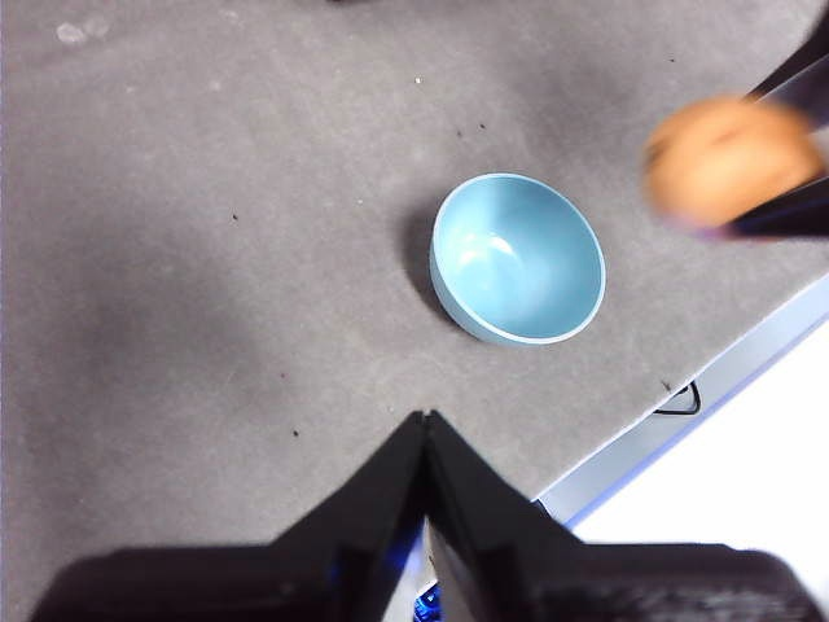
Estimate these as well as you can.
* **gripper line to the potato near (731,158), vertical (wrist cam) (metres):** 0.051 up
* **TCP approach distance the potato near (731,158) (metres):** 0.086
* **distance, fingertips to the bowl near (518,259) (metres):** 0.317
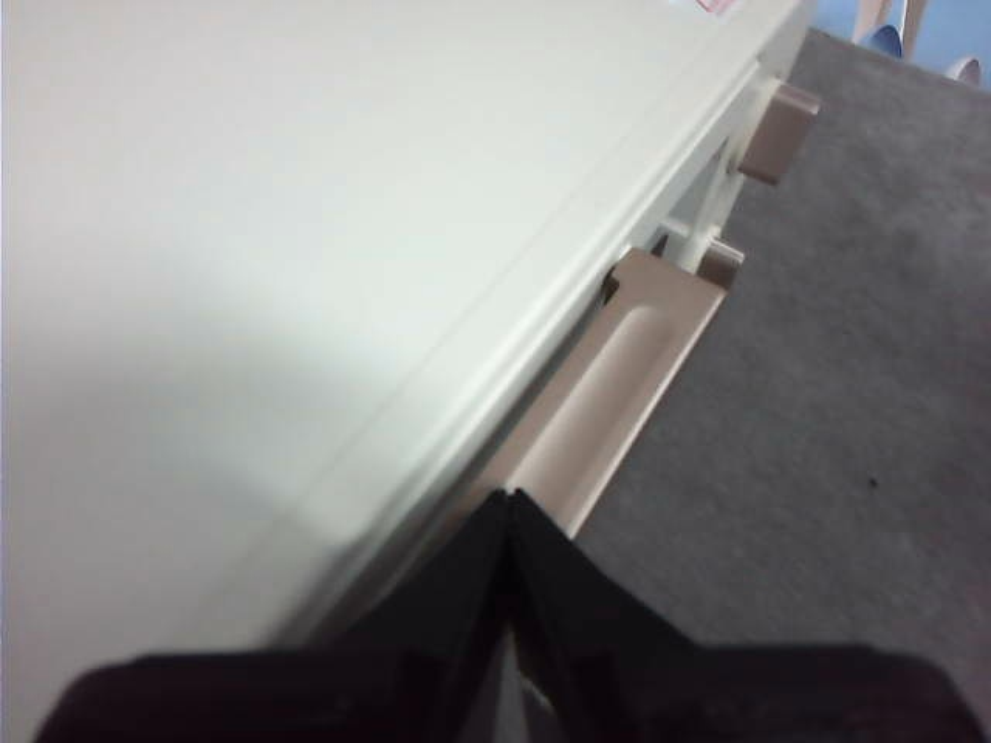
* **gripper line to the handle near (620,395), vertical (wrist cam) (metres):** 0.013 up
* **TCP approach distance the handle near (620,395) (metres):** 0.035
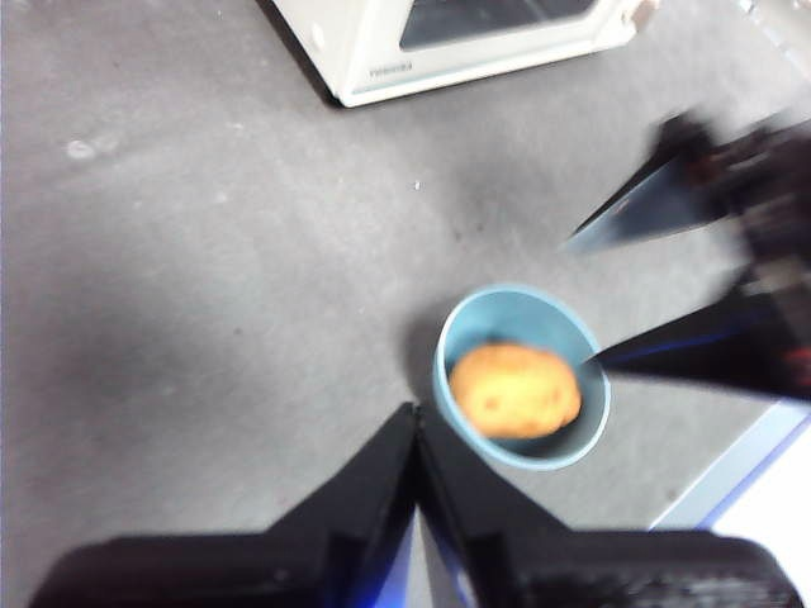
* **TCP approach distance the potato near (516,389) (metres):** 0.212
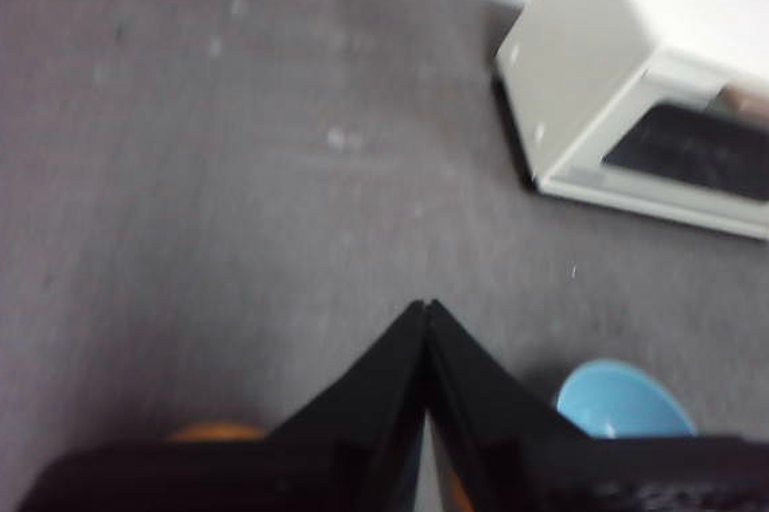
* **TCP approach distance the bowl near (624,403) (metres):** 0.256
